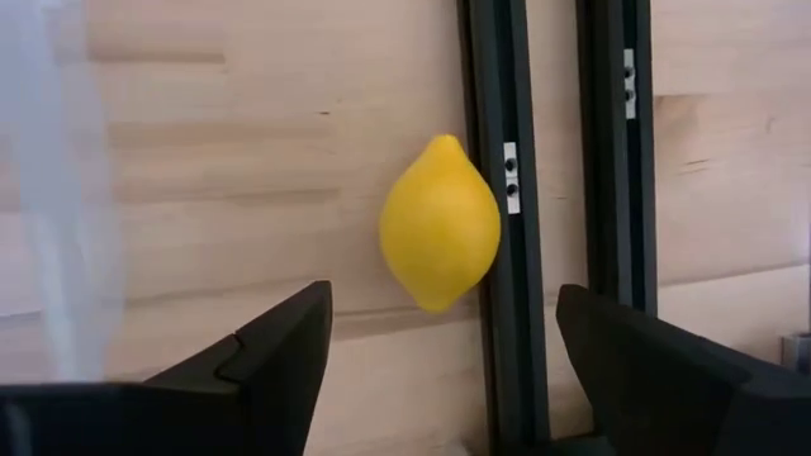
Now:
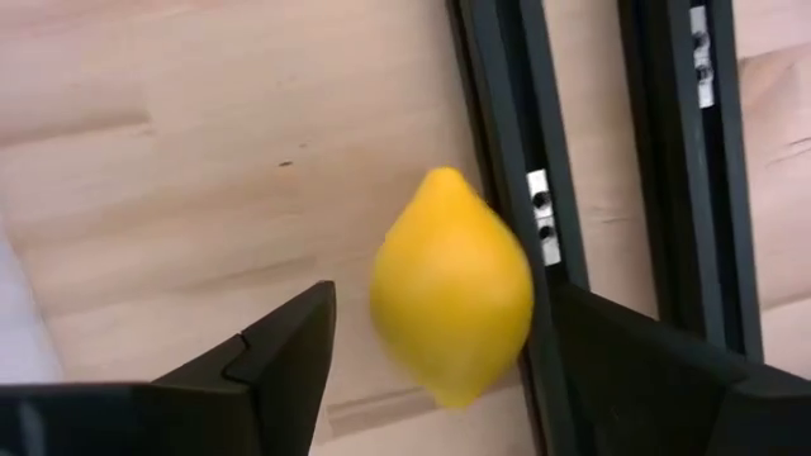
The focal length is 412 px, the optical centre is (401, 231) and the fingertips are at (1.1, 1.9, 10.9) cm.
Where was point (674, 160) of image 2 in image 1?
[606, 155]
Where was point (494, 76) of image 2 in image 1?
[488, 74]
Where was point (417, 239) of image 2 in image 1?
[420, 185]
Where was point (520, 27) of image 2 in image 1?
[510, 47]
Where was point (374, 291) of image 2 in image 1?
[382, 223]
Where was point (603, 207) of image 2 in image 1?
[555, 187]
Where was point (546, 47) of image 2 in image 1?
[527, 65]
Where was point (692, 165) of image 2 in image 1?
[618, 159]
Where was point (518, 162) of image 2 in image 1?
[498, 138]
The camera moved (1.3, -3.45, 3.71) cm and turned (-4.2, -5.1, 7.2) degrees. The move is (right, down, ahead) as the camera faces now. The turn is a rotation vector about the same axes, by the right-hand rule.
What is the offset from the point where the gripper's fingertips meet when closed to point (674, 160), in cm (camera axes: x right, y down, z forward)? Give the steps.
In image 1: (606, 155)
Lens distortion: small
With the camera's turn undone = (606, 155) rotated by (4.2, 5.1, -7.2) degrees = (644, 89)
Shift in y = 89 - 160 = -71 px
Pixels from centre = 89 - 231 = -142 px
Depth = (focal length * move down - pixels from centre * move ahead) / shift = (412 * (-3.45) - (-142) * 3.71) / (-71) = (-1421.4 - (-526.82)) / (-71) = -894.58 / (-71) = 12.6 cm
Right of the camera: about 8.5 cm
Down from the camera: about -2.2 cm
Offset = (right, down, depth) - fingertips = (8.5, -2.2, 12.6) - (1.1, 1.9, 10.9) = (7.4, -4.1, 1.7) cm
Would closing now pinch that exact spot? no
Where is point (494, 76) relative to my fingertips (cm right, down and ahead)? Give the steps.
In image 1: (488, 74)
Lens distortion: small
With the camera's turn undone = (488, 74) rotated by (4.2, 5.1, -7.2) degrees = (507, 22)
Shift in y = 22 - 76 = -54 px
Pixels from centre = 22 - 231 = -209 px
Depth = (focal length * move down - pixels from centre * move ahead) / shift = (412 * (-3.45) - (-209) * 3.71) / (-54) = (-1421.4 - (-775.39)) / (-54) = -646.01 / (-54) = 12.0 cm
Right of the camera = (x - centre x) * depth / focal length = (494 - 401) * 12.0 / 412 = 2.7 cm
Down from the camera = (y - centre y) * depth / focal length = (76 - 231) * 12.0 / 412 = -4.5 cm
Offset = (right, down, depth) - fingertips = (2.7, -4.5, 12.0) - (1.1, 1.9, 10.9) = (1.6, -6.4, 1.1) cm
Would closing now pinch that exact spot? no
